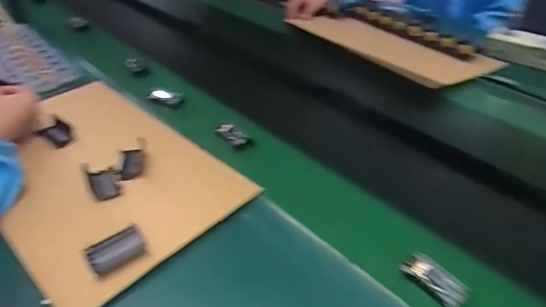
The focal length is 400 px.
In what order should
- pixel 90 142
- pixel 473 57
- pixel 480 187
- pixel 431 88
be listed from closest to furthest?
pixel 90 142
pixel 480 187
pixel 431 88
pixel 473 57

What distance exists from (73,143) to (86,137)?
23 millimetres

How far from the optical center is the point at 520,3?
1269 millimetres

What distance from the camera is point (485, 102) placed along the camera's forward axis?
2.862 ft

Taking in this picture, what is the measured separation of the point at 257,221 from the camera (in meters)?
0.533

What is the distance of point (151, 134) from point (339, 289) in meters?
0.398

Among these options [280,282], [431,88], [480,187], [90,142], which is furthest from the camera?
[431,88]

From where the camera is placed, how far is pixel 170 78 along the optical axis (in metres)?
1.024

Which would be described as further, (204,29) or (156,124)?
(204,29)

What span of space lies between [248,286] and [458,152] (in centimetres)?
59.8

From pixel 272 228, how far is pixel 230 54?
644mm

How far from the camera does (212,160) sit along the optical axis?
2.125 ft

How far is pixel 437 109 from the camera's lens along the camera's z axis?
2.918 ft

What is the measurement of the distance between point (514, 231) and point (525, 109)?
280mm

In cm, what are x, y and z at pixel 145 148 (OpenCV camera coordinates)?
(-21.3, -0.8, 67.4)

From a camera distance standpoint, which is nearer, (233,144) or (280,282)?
(280,282)

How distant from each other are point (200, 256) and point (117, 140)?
28.6 cm

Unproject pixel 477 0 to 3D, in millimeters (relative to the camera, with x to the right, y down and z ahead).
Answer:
(655, -489, 1296)

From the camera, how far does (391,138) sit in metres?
0.780

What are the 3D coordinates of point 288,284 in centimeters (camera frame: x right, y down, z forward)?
(1.9, 15.7, 48.5)

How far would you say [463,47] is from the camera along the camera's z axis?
1.002 metres

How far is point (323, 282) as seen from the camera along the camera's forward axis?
48.8cm

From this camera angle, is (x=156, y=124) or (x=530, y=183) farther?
(x=530, y=183)
